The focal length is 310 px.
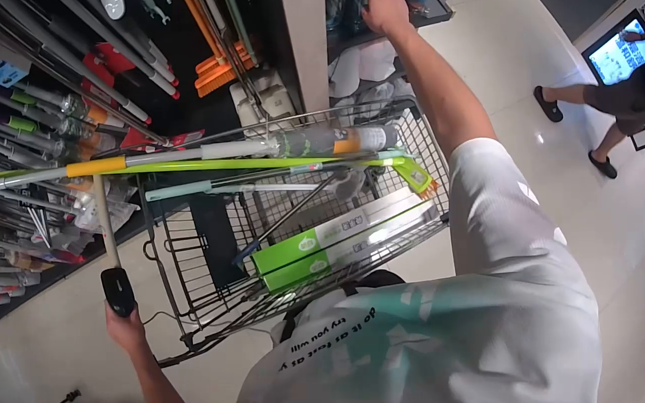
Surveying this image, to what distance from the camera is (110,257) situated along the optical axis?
569 millimetres

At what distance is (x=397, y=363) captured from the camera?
0.851 feet

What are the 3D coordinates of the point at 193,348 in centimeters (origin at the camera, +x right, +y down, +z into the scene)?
(-29.6, 33.7, 60.2)

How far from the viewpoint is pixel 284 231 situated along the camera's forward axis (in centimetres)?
107.9

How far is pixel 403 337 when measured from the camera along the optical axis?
301 millimetres

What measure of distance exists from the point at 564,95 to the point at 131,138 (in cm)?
226.7

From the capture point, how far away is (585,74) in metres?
1.538

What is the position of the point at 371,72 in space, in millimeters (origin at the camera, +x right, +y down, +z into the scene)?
(160, -426, 944)

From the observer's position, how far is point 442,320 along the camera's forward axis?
0.884 feet

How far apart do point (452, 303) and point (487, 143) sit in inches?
6.82

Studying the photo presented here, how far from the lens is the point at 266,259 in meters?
0.860

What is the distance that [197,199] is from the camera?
2.665ft

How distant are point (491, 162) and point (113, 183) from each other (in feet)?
3.969

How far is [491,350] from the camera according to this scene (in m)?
0.194

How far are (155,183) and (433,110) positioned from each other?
641mm

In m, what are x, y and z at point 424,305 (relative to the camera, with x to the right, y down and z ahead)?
(0.106, 0.111, 0.300)
